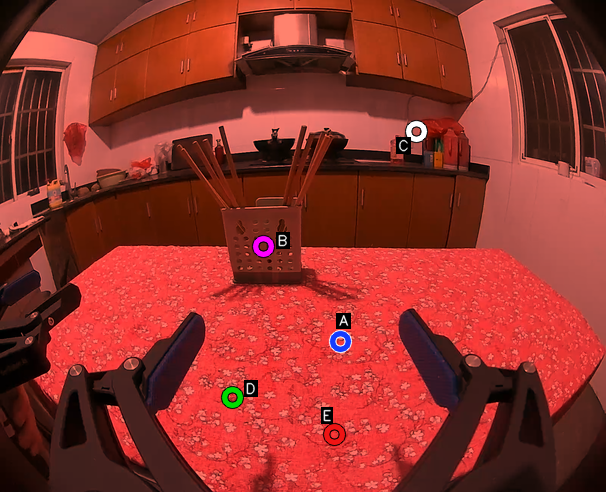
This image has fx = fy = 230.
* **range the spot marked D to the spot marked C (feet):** 8
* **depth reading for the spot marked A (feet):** 1
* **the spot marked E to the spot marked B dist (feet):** 1
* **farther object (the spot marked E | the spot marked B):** spot marked B
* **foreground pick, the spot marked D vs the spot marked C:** spot marked D
